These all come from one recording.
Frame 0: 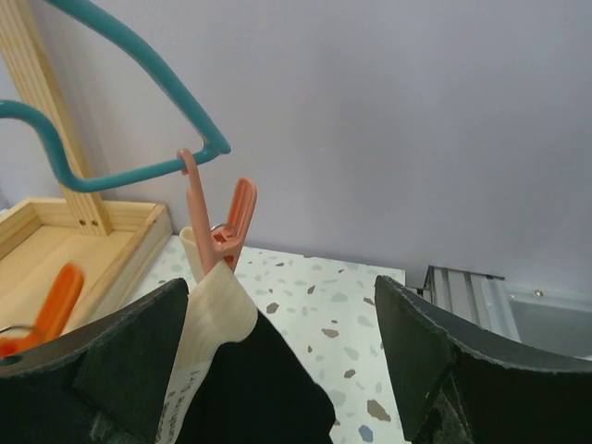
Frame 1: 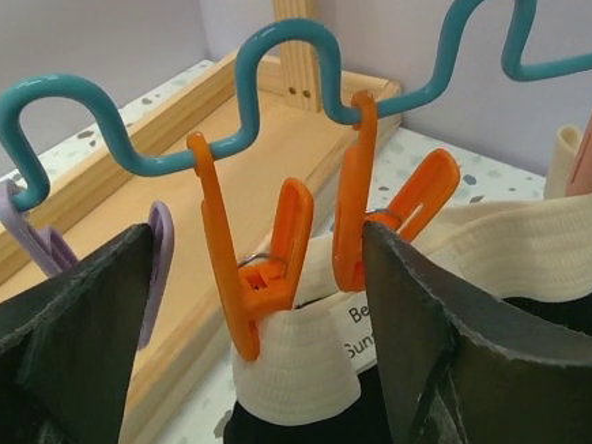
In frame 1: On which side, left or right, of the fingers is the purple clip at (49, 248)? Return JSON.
{"result": "left"}
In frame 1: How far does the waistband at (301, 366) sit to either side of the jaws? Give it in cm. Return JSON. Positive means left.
{"left_cm": -1.2}
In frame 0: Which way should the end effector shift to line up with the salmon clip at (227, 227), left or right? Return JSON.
{"result": "left"}
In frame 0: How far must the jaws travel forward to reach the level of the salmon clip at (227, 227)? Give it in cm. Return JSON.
{"result_cm": 2.8}
